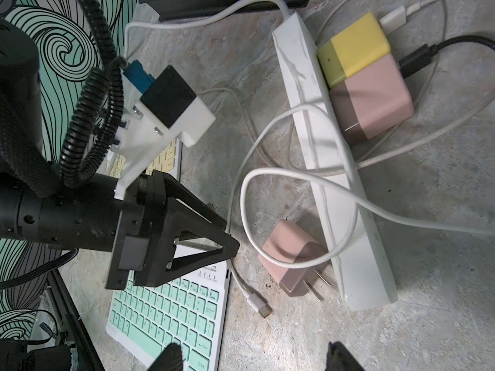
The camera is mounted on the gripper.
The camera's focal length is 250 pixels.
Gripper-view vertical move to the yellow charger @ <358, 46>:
Up
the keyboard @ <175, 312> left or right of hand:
Left
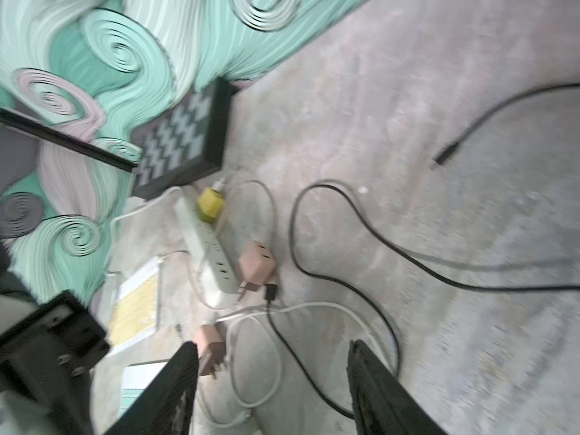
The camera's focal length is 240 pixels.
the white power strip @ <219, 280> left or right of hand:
Left
